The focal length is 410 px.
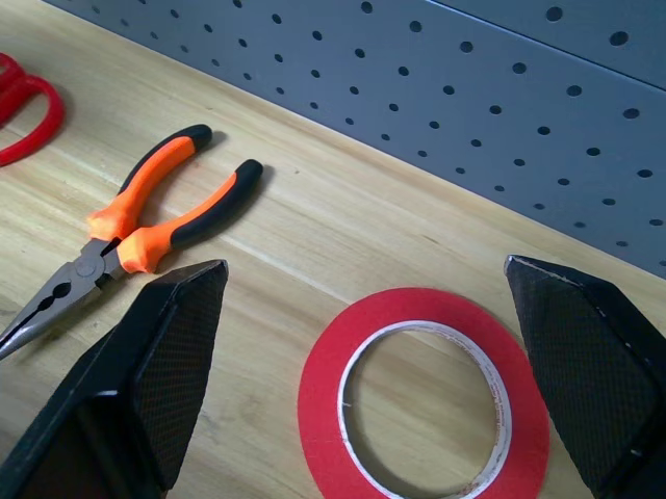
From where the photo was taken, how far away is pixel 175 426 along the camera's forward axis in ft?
0.23

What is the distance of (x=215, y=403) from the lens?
0.597 feet

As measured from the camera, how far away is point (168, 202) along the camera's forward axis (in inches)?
9.00

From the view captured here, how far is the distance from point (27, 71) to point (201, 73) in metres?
0.11

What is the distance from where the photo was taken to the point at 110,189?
0.754 ft

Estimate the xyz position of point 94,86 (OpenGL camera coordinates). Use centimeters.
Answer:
(-15.2, 10.6, -26.5)

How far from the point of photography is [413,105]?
0.719ft

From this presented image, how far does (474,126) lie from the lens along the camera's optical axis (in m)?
0.21

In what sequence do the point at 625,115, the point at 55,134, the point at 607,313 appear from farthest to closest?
the point at 55,134 → the point at 625,115 → the point at 607,313

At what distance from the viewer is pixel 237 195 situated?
22.6 centimetres

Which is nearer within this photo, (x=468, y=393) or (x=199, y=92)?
(x=468, y=393)

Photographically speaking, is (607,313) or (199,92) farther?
(199,92)

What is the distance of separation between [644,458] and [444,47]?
0.17m

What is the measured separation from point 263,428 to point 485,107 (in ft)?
0.60

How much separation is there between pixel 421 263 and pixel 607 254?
0.368 ft

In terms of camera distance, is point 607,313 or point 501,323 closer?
point 607,313

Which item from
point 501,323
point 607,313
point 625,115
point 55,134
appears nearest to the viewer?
point 607,313

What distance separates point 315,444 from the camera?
17.5cm

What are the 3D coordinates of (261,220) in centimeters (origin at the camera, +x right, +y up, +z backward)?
(-3.7, 1.5, -22.8)

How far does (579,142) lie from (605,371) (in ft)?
0.53

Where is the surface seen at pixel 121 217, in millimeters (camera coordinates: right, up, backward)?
(-105, 16, -208)

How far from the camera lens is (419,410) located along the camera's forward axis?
18.6 cm

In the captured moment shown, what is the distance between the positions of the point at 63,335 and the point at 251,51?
182mm
